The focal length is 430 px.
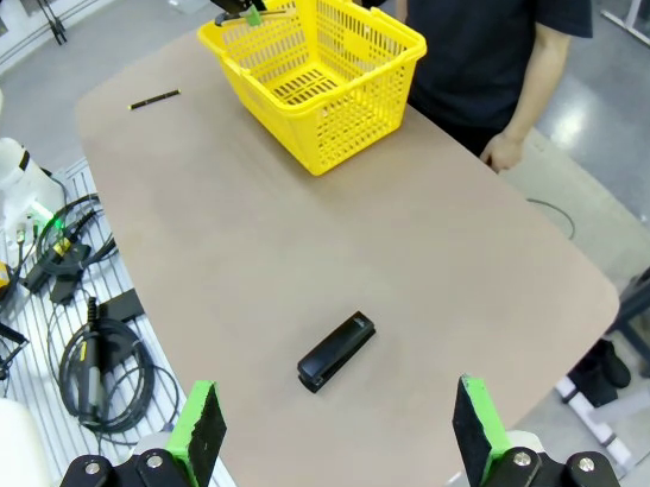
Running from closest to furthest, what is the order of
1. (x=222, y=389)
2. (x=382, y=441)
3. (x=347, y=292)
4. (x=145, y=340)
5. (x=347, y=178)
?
(x=382, y=441) → (x=222, y=389) → (x=347, y=292) → (x=347, y=178) → (x=145, y=340)

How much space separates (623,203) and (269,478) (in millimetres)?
1890

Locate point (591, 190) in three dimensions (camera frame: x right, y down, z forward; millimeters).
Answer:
(1198, -248, 1689)

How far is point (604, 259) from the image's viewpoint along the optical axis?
1.522 meters

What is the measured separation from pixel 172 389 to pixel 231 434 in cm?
24.1

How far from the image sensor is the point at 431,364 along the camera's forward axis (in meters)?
0.542

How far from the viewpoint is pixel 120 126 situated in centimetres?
89.3

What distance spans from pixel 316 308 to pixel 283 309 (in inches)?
1.89

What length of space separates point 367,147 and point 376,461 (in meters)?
0.509

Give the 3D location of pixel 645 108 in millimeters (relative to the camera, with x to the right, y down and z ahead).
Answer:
(1833, -795, 1913)

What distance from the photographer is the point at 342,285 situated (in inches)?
24.30

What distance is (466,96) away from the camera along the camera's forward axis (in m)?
0.851

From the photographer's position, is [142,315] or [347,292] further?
[142,315]

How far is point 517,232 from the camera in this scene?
62.2 centimetres

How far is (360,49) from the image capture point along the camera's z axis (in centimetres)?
73.3

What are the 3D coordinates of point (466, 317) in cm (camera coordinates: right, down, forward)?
(19.4, 10.1, 56.7)

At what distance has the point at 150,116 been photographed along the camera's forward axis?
0.890m

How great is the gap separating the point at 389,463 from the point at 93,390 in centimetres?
54.1

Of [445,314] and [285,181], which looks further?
[285,181]

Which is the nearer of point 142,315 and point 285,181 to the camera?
point 285,181

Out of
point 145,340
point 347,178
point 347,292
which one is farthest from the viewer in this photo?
point 145,340

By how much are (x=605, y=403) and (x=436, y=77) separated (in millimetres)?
1146

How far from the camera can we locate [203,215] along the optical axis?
719mm
